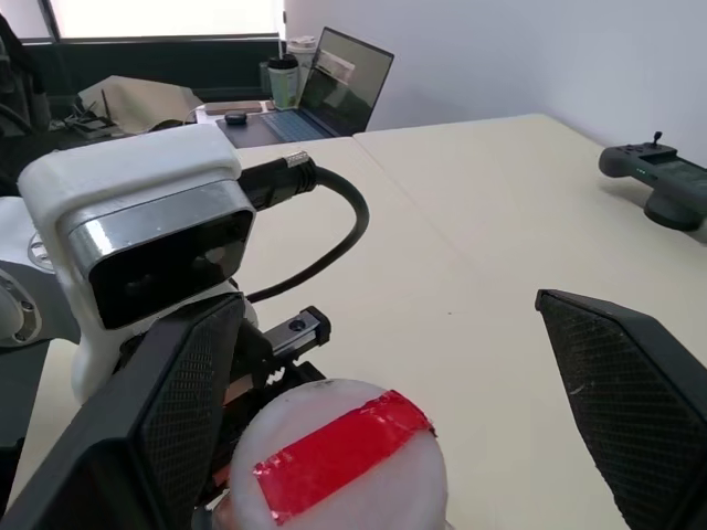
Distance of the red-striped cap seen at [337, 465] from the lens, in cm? 9
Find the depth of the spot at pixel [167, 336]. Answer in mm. 75
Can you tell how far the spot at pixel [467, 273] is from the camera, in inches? 17
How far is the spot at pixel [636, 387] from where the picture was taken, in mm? 69
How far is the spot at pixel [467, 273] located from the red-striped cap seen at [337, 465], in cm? 37
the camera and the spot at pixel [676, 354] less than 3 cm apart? No.
